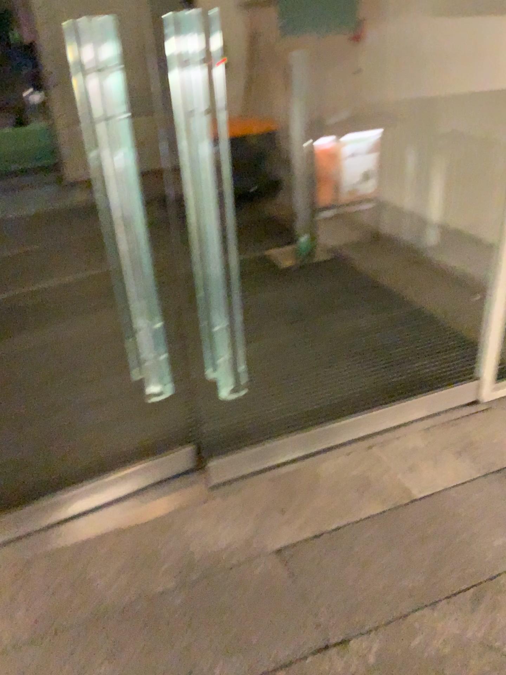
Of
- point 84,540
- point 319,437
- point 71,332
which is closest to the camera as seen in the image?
point 84,540

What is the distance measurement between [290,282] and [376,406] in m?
1.51

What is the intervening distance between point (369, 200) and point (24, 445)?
3098 millimetres

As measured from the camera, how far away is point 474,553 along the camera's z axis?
177cm

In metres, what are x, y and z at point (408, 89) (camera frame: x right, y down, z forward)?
(0.99, -1.52, 3.58)

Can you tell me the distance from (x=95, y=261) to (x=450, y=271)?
8.82 ft

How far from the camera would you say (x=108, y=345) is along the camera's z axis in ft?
10.5

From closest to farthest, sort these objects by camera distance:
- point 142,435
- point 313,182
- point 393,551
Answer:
1. point 393,551
2. point 142,435
3. point 313,182

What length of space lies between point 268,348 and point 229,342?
43.9 inches

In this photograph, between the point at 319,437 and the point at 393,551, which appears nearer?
the point at 393,551

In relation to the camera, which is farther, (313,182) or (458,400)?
(313,182)

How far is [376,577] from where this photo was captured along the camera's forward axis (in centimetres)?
173

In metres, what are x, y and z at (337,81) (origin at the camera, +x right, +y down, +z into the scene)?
(0.65, -1.89, 4.30)

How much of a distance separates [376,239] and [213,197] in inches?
119

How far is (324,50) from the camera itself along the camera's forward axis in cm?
434

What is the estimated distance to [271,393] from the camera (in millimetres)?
2676

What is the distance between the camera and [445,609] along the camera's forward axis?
161cm

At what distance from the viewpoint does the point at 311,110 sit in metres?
4.71

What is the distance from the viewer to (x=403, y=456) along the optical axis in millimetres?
2211

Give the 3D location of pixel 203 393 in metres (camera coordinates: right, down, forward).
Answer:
(-0.23, 0.30, 2.66)

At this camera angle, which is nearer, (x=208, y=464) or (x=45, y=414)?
(x=208, y=464)

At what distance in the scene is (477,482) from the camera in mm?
2064

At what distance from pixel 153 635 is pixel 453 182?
9.53ft
